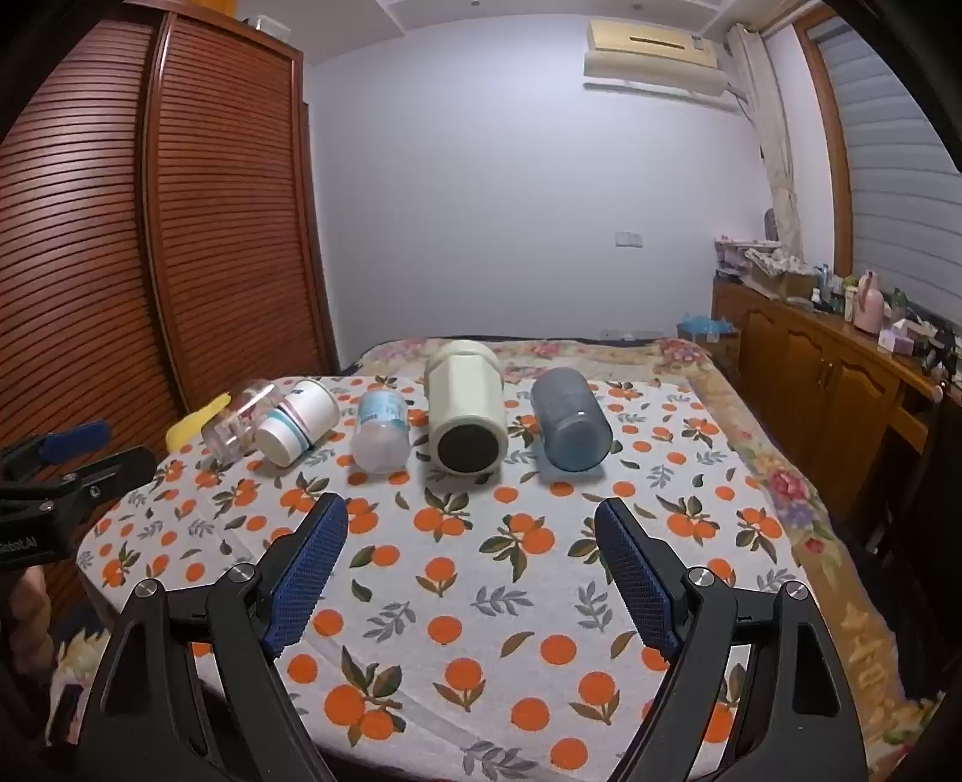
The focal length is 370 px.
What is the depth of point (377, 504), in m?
0.300
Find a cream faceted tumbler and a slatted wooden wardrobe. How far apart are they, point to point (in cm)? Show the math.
Cream faceted tumbler: at (462, 373), depth ≈ 35.4 cm
Slatted wooden wardrobe: at (188, 294), depth ≈ 72.4 cm
Offset across the image ≈ 76.4 cm
Depth offset = 72.4 - 35.4 = 37.0 cm
Distance = √(offset across the image² + depth offset²) = √(76.4² + 37.0²) = 84.9 cm
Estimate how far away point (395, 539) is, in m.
0.265
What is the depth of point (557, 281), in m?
2.116
